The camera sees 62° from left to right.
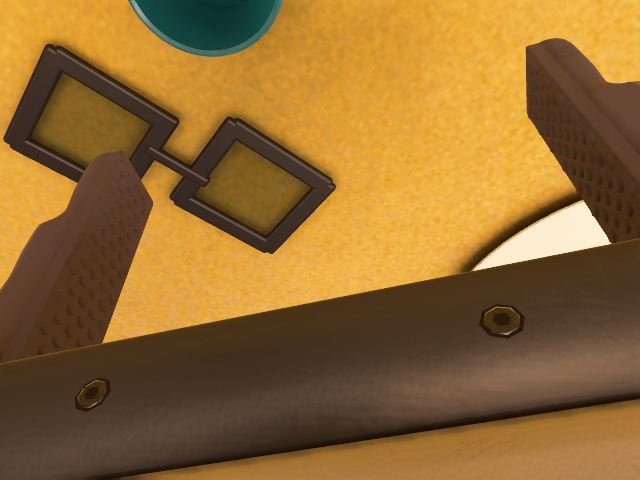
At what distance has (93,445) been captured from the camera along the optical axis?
2.42 inches

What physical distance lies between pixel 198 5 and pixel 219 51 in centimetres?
4.3

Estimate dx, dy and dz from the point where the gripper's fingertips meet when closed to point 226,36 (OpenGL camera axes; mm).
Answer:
(-39, 53, -70)

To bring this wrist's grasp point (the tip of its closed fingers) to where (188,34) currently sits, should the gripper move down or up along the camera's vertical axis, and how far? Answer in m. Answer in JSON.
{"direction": "up", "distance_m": 0.053}

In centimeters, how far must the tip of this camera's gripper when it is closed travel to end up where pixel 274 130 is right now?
15.2

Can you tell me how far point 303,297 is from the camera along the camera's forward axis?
38.4 centimetres

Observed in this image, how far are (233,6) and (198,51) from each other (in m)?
0.046

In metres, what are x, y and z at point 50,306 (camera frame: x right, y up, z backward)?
(-0.055, -0.013, -0.109)

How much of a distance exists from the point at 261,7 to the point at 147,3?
0.046 meters

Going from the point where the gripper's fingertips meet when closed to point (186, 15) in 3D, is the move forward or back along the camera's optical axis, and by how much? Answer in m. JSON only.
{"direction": "forward", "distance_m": 0.077}

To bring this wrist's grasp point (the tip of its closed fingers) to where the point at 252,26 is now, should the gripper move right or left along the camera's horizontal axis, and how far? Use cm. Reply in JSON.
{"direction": "left", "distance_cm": 2.8}

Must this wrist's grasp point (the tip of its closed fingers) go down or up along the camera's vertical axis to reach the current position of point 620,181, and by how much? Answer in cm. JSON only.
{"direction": "down", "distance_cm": 2.0}

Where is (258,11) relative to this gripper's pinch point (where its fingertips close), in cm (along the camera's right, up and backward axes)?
(-2.6, 6.5, -7.4)

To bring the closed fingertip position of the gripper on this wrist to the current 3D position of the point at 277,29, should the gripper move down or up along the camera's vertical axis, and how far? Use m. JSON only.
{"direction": "up", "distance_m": 0.072}

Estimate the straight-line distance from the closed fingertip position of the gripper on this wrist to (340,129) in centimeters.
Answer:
15.1

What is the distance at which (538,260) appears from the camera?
0.064 m

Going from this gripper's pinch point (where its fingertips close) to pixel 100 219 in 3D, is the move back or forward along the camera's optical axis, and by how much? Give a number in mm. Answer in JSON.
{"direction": "back", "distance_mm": 18}

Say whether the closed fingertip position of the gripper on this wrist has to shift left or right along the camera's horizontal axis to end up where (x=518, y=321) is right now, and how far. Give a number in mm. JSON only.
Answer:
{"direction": "right", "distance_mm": 21}

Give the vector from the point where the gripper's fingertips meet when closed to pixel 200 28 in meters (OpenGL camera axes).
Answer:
(-0.050, 0.058, -0.075)

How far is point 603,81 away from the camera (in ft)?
0.371
